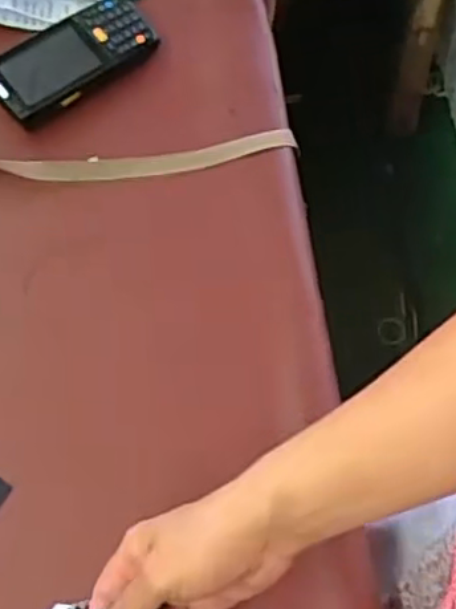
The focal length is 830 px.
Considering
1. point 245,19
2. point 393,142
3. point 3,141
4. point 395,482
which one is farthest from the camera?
point 393,142

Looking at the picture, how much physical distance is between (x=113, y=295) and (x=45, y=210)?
0.311ft

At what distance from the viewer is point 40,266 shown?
2.241 feet

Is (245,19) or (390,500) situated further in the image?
(245,19)

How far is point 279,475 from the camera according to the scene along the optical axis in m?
0.455

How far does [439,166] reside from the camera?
146.5cm

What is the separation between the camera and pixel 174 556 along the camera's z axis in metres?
0.466

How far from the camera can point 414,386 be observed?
1.435 feet

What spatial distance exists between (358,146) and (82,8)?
0.806 meters

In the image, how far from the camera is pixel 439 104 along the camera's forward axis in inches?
58.82

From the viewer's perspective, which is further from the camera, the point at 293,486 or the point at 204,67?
the point at 204,67

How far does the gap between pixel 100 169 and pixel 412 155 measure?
0.912 meters

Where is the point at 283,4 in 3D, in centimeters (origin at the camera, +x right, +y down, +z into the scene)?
(10.7, -58.8, 162.0)

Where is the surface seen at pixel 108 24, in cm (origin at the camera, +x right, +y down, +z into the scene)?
(-10.2, -23.7, 69.3)

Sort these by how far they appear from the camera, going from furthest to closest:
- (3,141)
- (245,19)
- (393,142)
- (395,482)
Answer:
(393,142) → (245,19) → (3,141) → (395,482)

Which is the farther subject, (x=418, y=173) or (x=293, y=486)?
(x=418, y=173)

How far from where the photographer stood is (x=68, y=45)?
680 mm

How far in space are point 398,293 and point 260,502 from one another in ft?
3.320

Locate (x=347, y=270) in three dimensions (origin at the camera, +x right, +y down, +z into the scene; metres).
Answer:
(0.201, -0.058, 1.405)

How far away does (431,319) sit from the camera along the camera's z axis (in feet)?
4.658

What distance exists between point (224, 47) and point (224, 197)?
136mm

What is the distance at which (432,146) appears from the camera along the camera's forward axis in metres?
1.465

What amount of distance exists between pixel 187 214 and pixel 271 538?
1.033 feet
